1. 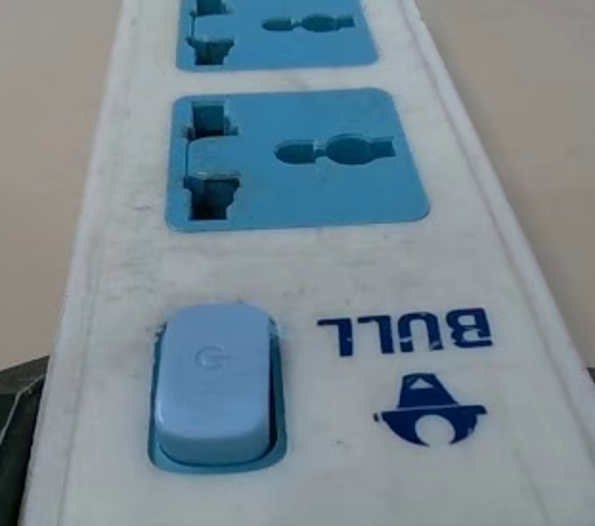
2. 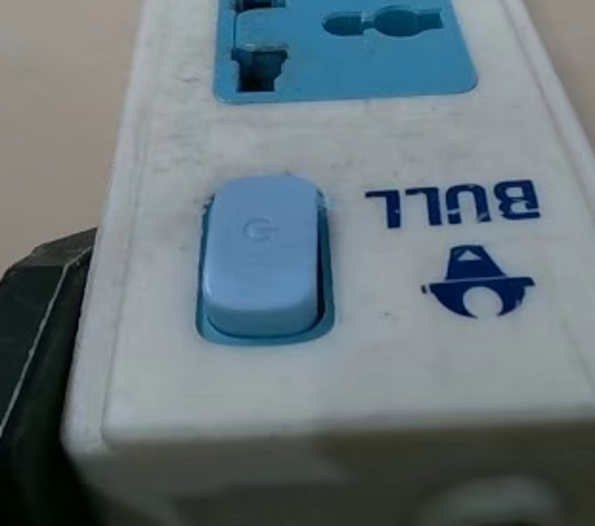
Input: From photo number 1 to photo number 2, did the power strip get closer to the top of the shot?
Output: yes
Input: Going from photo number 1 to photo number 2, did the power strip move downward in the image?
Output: no
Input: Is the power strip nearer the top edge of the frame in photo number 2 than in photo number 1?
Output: yes
